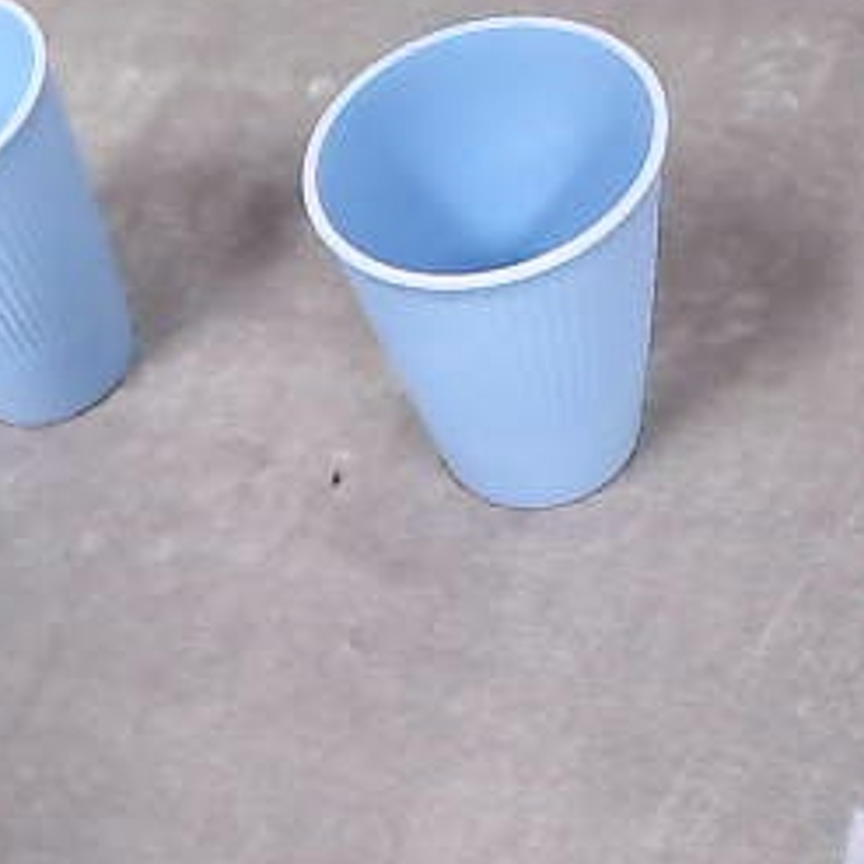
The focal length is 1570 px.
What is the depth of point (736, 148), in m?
0.47
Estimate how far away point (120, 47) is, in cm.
57.1
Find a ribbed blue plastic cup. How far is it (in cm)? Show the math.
Location: (484, 173)
Endpoints: (458, 476), (497, 19)
Span in the image = √((497 − 458)² + (476 − 19)²) = 459 px
Physical span ≈ 11.3 cm
Depth = focal length × physical span ÷ span in the image = 1570 × 11.3 ÷ 459 = 38.7 cm
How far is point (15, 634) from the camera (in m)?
0.45
